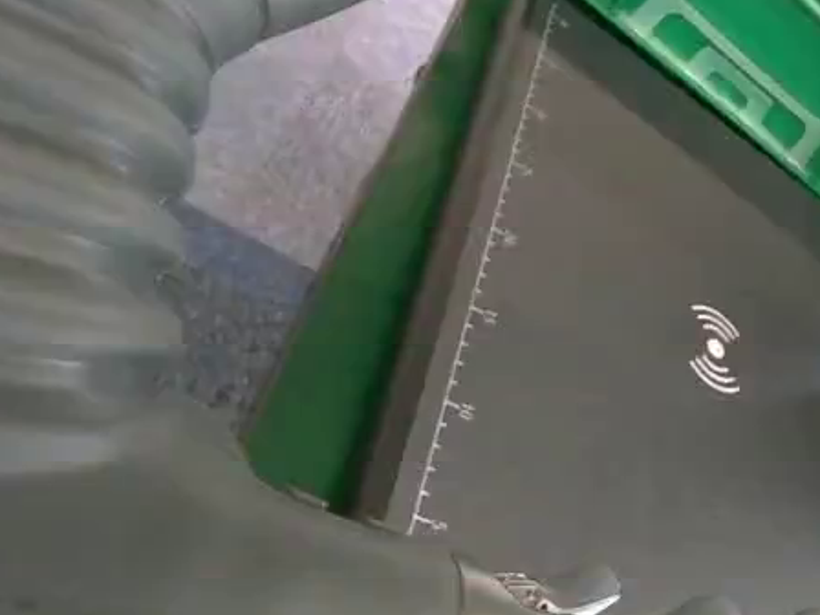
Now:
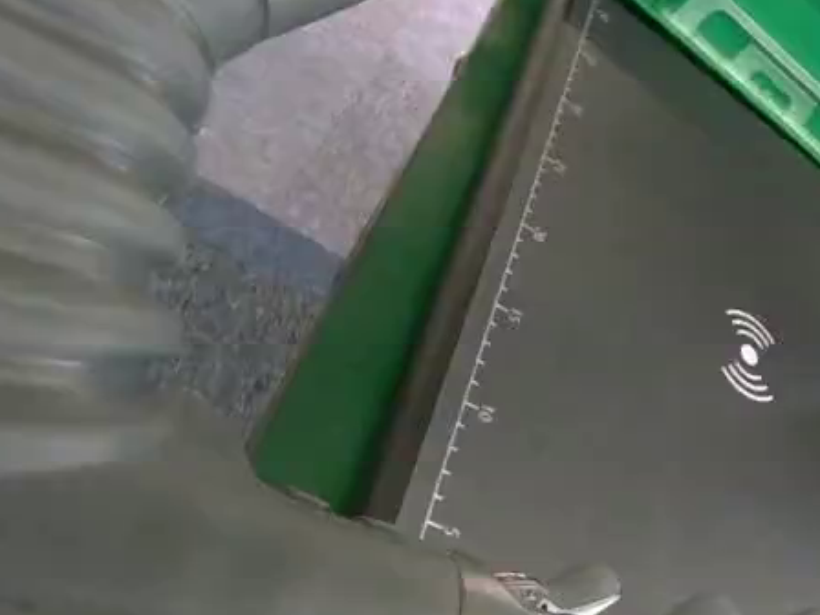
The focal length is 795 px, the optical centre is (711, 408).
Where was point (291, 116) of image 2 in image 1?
[243, 121]
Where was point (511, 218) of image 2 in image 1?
[483, 219]
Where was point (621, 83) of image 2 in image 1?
[582, 87]
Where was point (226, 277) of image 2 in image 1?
[182, 286]
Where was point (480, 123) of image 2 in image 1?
[446, 130]
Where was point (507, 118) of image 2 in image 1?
[473, 124]
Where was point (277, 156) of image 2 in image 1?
[229, 162]
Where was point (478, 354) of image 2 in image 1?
[456, 354]
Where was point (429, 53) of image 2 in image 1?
[380, 55]
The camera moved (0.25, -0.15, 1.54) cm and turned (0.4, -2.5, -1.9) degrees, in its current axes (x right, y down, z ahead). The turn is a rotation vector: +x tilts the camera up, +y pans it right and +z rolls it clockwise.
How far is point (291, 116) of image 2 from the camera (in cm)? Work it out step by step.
In image 1: (243, 121)
Lens distortion: small
With the camera's turn undone = (243, 121) rotated by (-0.4, 2.5, 1.9) degrees = (299, 120)
Shift in x = 299 - 291 = 8 px, too small to triangulate
Depth by eye ≈ 122.2 cm
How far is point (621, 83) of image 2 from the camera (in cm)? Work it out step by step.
In image 1: (582, 87)
Lens distortion: small
With the camera's turn undone = (582, 87) rotated by (-0.4, 2.5, 1.9) degrees = (628, 92)
Shift in y = 92 - 83 = 9 px, too small to triangulate
Depth by eye ≈ 45.5 cm
